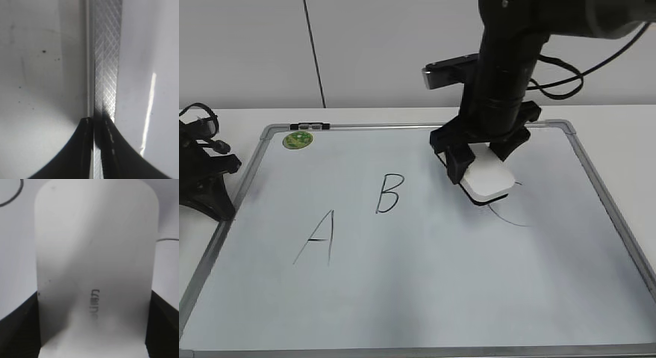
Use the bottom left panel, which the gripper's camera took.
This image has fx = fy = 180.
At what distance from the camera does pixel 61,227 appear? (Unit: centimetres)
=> 9 cm
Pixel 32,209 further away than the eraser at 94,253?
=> yes
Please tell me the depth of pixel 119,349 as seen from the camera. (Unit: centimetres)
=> 11 cm
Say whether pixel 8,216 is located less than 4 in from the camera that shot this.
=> no
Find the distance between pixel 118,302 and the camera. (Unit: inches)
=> 4 in
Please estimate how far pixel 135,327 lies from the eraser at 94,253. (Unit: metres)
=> 0.05 m
